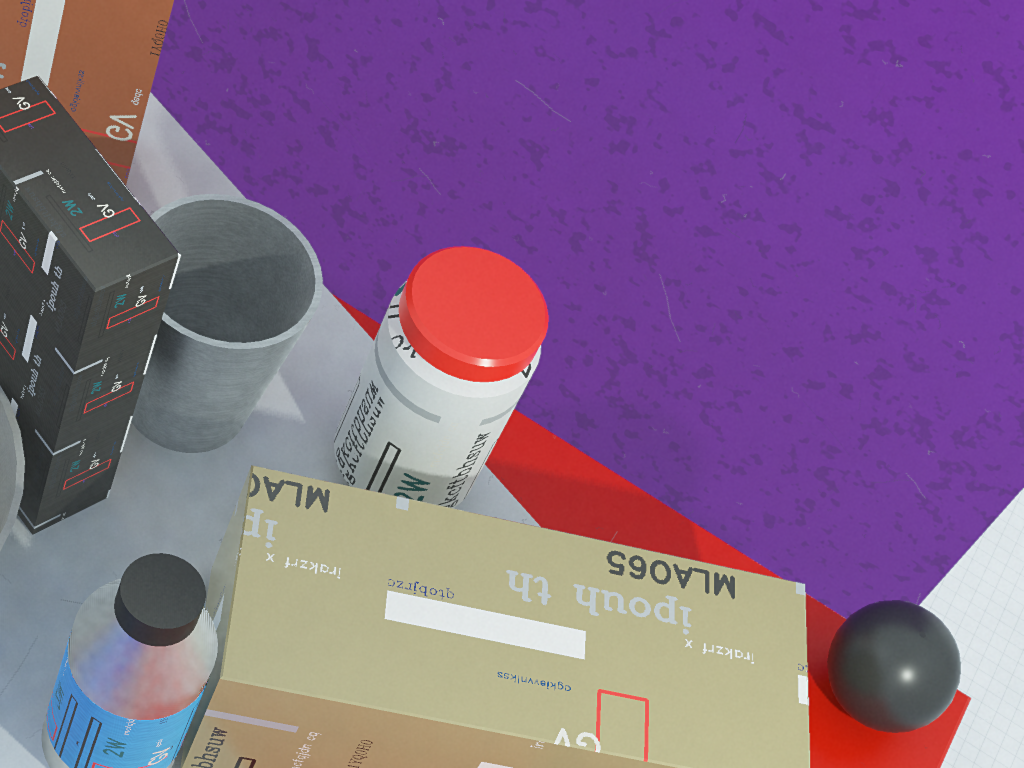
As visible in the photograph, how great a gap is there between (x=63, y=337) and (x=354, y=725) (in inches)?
7.00

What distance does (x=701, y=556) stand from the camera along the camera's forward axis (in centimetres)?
101.9

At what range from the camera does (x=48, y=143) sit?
2.704 ft

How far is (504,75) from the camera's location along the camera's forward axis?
50.10 inches

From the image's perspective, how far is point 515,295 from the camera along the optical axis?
0.914m

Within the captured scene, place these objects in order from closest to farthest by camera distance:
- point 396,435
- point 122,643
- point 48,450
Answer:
point 122,643 → point 48,450 → point 396,435

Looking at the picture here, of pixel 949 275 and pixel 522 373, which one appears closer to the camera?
pixel 522 373

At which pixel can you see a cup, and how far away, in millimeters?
[226, 299], 970 millimeters

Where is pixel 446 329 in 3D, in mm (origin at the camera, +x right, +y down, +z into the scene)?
(-26, -21, 894)

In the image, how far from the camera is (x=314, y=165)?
4.575 ft

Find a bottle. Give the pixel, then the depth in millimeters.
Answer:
(132, 670), 798 millimeters

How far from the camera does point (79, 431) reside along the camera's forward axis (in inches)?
34.42

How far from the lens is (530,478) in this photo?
39.97 inches

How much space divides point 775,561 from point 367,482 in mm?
529

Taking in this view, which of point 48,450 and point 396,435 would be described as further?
point 396,435

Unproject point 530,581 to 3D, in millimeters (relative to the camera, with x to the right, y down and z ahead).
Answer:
(7, 76, 883)

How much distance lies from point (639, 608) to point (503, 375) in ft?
0.348

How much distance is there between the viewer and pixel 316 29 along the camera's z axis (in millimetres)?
1317

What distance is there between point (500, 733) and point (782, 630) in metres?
0.132
